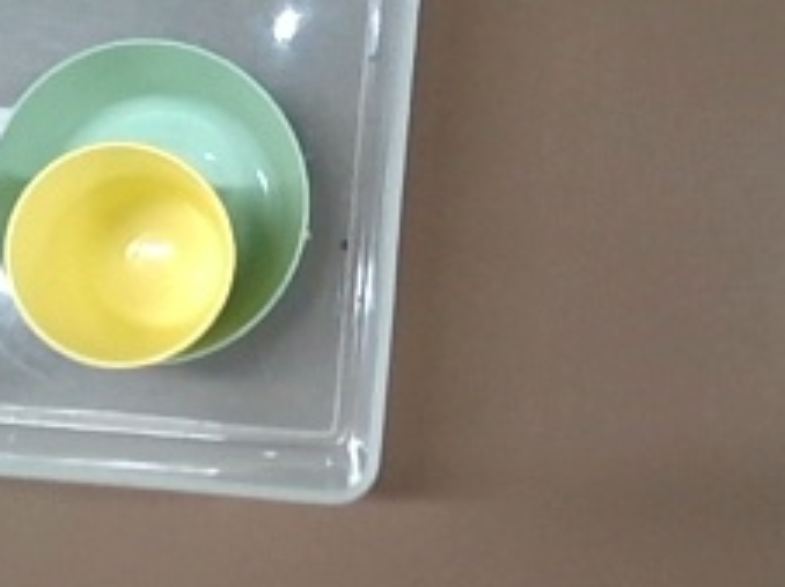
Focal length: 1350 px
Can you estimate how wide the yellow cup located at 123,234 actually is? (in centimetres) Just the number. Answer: 7.9
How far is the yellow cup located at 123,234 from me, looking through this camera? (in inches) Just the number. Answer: 19.0
